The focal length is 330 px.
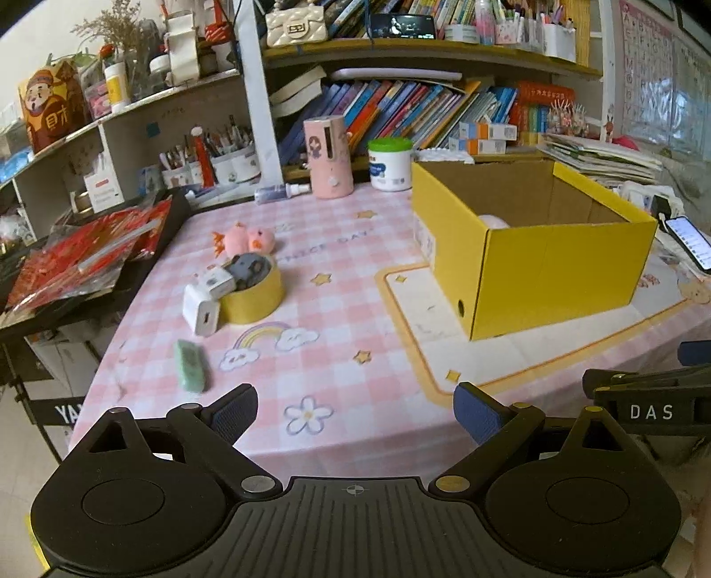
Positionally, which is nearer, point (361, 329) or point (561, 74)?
point (361, 329)

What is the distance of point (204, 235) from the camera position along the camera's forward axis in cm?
57.7

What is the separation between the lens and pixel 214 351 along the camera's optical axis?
32.8 cm

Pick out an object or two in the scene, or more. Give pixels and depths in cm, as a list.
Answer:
- pink plush toy (244, 240): 44.8 cm
- white charger (202, 311): 33.1 cm
- table (337, 311): 36.2 cm
- green eraser (191, 366): 28.7 cm

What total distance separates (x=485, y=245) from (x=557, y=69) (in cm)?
86.0

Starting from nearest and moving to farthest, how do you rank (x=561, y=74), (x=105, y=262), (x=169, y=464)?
(x=169, y=464) < (x=105, y=262) < (x=561, y=74)

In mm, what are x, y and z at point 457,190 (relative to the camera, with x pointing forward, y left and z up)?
(427, -139, 161)

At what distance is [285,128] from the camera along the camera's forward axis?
701 millimetres

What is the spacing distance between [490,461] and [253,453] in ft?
0.716

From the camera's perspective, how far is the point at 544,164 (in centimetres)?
41.3

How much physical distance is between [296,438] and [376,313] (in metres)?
0.162

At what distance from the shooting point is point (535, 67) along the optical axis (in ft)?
2.135

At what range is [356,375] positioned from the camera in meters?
0.292

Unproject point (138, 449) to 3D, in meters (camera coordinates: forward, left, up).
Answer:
(0.063, 0.054, -0.035)

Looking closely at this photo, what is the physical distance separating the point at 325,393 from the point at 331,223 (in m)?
0.340

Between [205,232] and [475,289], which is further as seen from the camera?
[205,232]

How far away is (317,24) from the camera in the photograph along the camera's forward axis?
48.5 cm

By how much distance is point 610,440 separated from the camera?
6.7 centimetres
